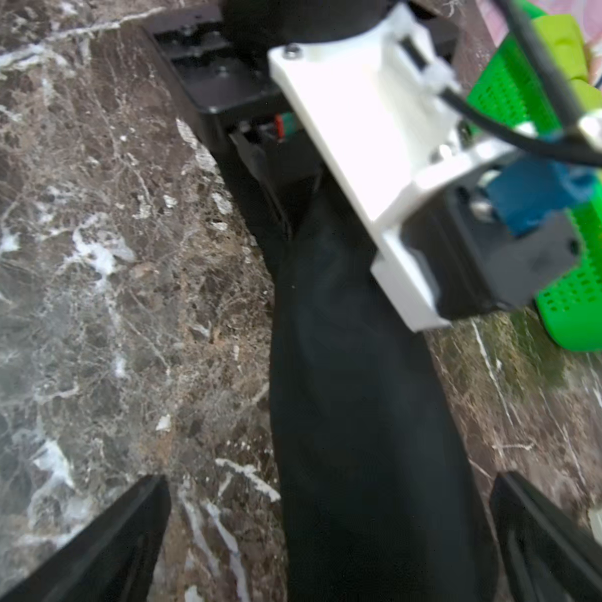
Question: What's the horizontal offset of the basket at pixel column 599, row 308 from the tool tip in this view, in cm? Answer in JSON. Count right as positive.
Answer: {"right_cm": 23.2}

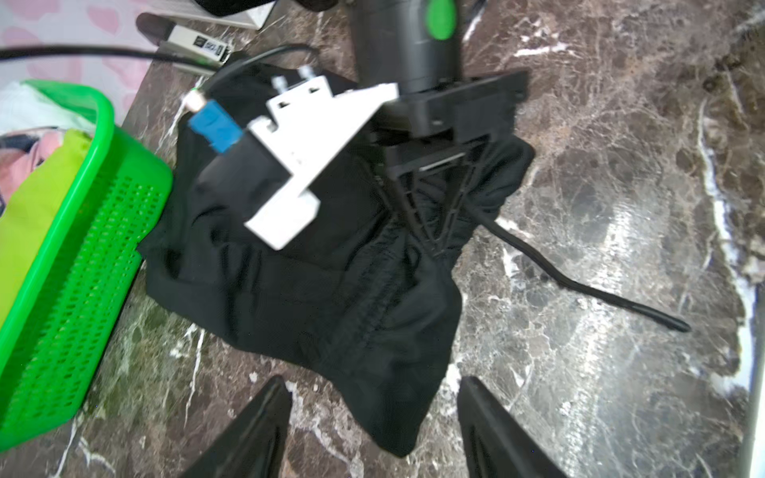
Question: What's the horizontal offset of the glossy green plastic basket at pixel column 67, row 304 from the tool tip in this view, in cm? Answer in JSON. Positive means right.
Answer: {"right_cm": -30.2}

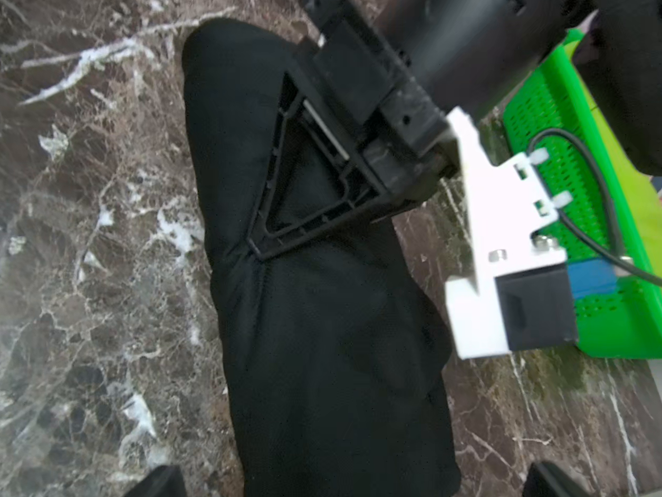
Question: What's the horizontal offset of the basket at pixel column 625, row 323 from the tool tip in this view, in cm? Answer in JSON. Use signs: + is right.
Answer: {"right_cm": 24.8}

